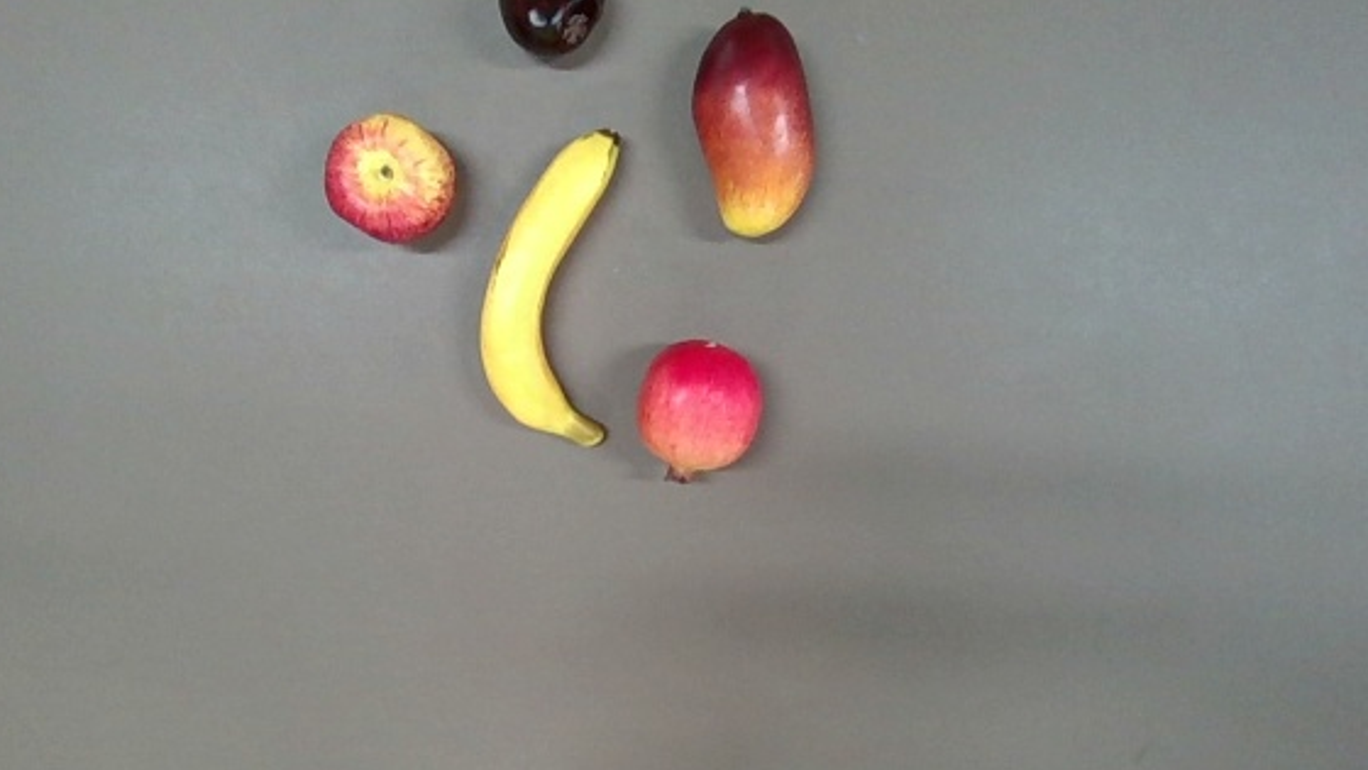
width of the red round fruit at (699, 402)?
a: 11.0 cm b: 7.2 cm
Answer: b
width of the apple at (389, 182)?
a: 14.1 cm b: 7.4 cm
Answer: b
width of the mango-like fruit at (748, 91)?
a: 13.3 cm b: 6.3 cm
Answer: b
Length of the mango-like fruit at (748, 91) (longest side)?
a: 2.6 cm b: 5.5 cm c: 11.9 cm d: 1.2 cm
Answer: c
